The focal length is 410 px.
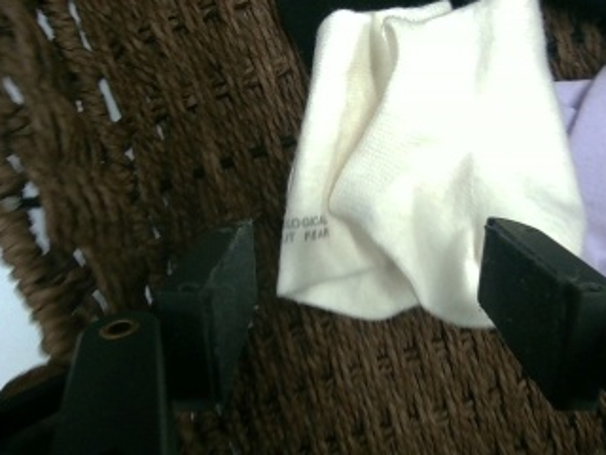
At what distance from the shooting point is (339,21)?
13.1 cm

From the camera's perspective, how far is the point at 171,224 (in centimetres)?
15.9

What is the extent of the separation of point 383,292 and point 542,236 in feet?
0.20

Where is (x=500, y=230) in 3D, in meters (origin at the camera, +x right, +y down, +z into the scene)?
(0.045, 0.001, 0.089)

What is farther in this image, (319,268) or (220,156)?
(220,156)

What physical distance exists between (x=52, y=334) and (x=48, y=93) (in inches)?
2.67

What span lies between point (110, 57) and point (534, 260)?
154 mm

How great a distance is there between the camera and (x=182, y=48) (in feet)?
0.51

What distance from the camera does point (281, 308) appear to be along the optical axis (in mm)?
163

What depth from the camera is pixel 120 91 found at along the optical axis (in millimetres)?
156

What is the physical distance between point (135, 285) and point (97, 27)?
3.71 inches

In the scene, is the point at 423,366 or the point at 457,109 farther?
the point at 423,366

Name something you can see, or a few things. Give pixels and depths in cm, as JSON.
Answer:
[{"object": "white sock", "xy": [428, 160], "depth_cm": 12.6}]

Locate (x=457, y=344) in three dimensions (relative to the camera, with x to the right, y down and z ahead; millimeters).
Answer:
(63, 48, 163)

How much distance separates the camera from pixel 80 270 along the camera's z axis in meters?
0.11

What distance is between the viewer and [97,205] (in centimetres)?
12.9

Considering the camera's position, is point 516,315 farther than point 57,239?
No

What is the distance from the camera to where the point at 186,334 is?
0.240ft
